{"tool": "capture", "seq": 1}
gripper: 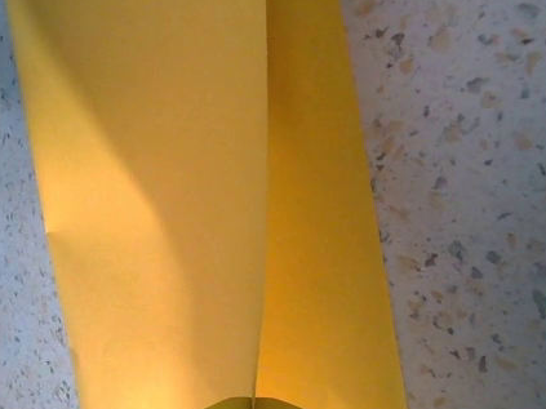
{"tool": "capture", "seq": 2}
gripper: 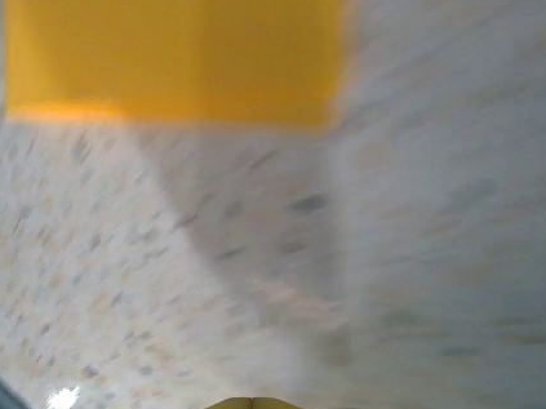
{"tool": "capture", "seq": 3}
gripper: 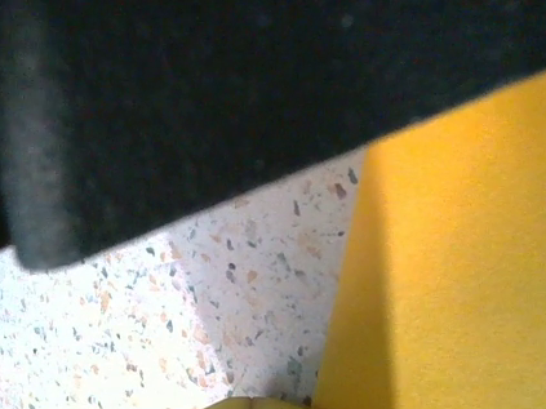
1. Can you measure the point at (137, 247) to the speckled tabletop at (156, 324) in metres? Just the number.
0.018
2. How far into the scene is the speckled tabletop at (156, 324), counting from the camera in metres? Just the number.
0.111
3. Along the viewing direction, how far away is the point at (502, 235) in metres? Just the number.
0.066
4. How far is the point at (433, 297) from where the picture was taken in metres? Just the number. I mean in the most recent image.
0.072
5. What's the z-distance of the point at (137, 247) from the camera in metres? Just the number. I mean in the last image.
0.114
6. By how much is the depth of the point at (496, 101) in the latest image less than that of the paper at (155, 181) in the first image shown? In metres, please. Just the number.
0.055
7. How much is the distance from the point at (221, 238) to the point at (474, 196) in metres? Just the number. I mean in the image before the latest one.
0.050
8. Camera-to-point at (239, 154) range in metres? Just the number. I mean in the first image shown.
0.105
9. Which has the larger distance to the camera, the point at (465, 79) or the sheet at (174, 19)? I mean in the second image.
sheet at (174, 19)
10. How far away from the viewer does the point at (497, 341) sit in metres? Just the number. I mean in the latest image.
0.067
